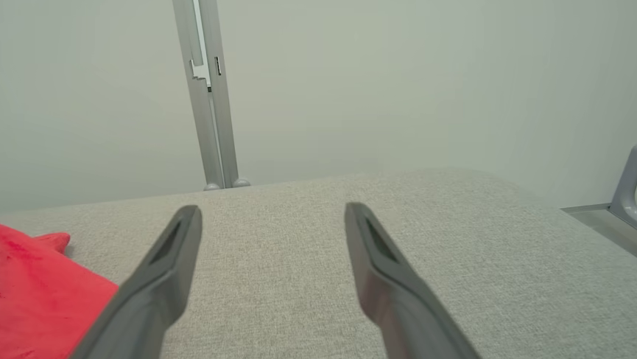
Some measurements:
Q1. How far does the camera sit from point (485, 206)?
A1. 44.5 cm

Q2. How do point (6, 283) and point (412, 223) compare, which is closer to the camera?
A2. point (6, 283)

Q3. What's the z-distance of point (331, 251) from the camera?
A3. 35.0 cm

Q4. Work out whether point (300, 309) or point (180, 99) is the more distant one.
A4. point (180, 99)

Q5. Would you say point (420, 224) sits under 24 cm away from the camera?
A5. no

Q6. Please estimate how far point (6, 283) lies from point (300, 309).
A6. 21.5 cm

Q7. I need the actual distance from point (180, 99) to point (331, 251), not the on-screen one.
A7. 50.4 cm

